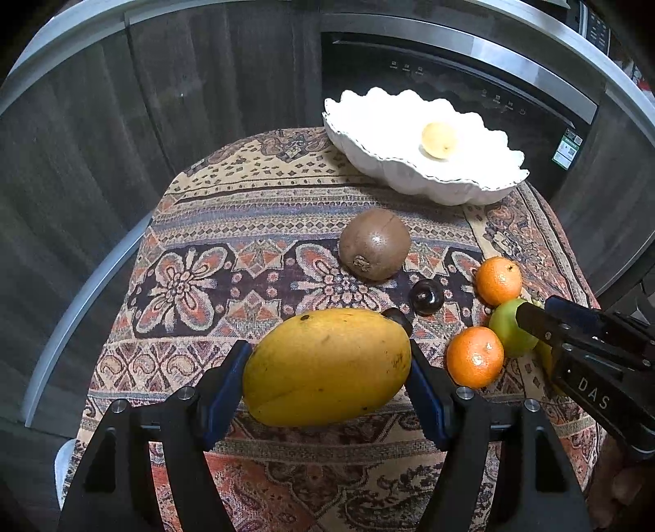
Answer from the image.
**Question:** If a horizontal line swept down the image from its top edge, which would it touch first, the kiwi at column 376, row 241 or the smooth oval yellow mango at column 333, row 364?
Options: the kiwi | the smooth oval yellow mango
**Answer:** the kiwi

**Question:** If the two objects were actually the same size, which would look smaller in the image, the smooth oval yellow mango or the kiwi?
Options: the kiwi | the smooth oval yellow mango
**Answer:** the kiwi

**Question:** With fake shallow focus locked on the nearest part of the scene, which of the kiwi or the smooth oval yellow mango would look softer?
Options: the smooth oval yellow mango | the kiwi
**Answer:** the kiwi

